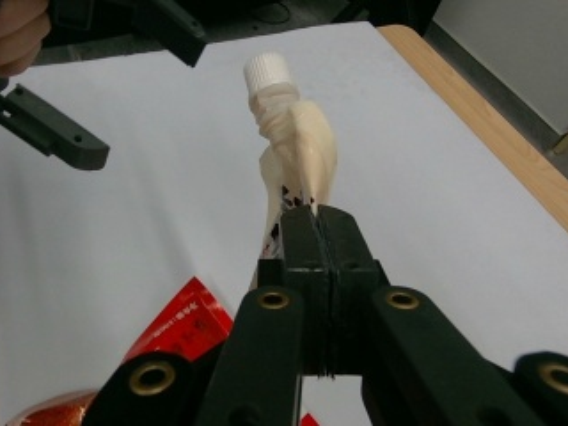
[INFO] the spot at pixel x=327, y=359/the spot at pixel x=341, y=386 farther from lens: spot at pixel x=341, y=386
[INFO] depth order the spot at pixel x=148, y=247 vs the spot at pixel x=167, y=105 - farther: spot at pixel x=167, y=105
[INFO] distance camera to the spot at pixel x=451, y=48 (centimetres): 158
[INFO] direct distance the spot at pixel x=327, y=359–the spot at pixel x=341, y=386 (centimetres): 22
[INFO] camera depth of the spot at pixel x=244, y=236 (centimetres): 33
